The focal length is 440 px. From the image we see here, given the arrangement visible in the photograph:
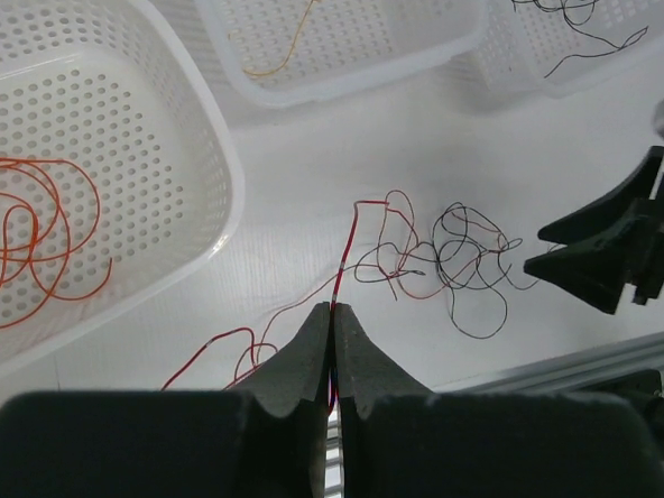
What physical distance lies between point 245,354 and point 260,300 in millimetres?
57

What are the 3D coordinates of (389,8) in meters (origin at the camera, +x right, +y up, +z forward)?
(0.063, 0.267, 0.493)

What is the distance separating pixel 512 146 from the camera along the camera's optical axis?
549 mm

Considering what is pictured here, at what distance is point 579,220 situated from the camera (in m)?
0.379

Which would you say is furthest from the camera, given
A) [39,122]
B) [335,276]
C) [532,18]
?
[532,18]

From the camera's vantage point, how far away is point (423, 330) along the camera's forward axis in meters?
0.502

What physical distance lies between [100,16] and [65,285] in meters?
0.224

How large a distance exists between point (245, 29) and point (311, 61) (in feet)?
0.237

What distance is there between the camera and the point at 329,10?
1.563ft

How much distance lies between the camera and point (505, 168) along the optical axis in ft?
1.786

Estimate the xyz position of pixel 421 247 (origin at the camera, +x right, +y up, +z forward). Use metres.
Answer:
(0.100, 0.001, 0.504)

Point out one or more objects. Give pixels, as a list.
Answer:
- red cable [347,260]

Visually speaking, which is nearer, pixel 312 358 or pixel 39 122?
pixel 312 358

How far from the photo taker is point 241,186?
1.159 feet

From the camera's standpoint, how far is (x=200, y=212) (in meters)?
0.418

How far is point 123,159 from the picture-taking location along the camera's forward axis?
0.400 m

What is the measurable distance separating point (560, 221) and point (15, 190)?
473 mm
